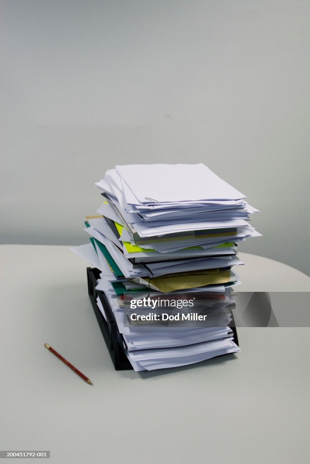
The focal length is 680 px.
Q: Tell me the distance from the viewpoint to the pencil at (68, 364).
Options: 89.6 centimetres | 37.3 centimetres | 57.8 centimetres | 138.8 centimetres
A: 138.8 centimetres
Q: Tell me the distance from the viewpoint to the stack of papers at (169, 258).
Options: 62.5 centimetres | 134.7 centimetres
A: 134.7 centimetres
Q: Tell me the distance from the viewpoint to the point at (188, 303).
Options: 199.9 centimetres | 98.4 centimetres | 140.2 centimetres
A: 140.2 centimetres
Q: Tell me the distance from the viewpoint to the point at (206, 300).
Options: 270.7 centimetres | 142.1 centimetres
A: 142.1 centimetres
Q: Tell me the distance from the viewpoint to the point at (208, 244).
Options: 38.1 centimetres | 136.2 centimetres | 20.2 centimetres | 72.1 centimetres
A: 136.2 centimetres
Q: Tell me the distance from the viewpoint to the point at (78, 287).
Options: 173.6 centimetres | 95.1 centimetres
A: 173.6 centimetres
